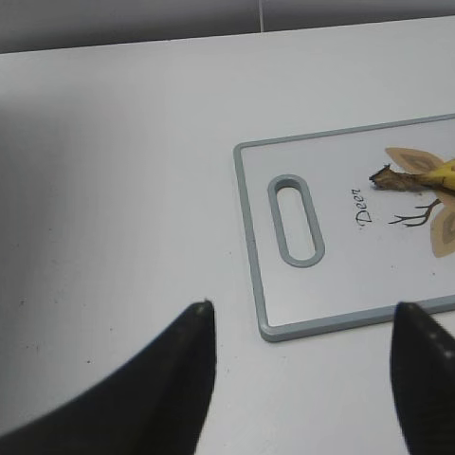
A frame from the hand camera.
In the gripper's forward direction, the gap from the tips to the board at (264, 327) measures 21 cm.
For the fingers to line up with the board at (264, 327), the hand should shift 3 cm left.
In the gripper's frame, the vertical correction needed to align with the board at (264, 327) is 14 cm down.
